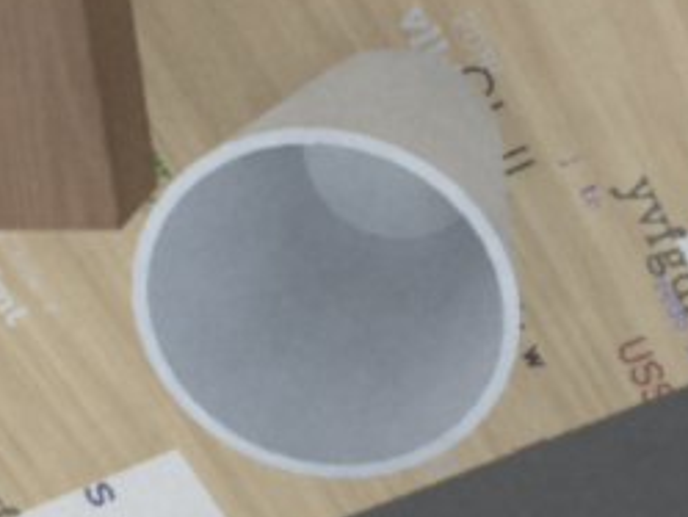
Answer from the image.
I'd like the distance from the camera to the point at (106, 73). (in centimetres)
The depth is 32.9 centimetres.
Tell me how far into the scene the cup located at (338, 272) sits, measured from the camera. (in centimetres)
The camera is 33.7 centimetres from the cup located at (338, 272).
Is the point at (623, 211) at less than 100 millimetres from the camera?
No.
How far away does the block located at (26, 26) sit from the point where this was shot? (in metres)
I'd estimate 0.320 metres.
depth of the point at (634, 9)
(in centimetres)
About 31.9 centimetres from the camera.
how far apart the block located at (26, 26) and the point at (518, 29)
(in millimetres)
My estimate is 118 millimetres.
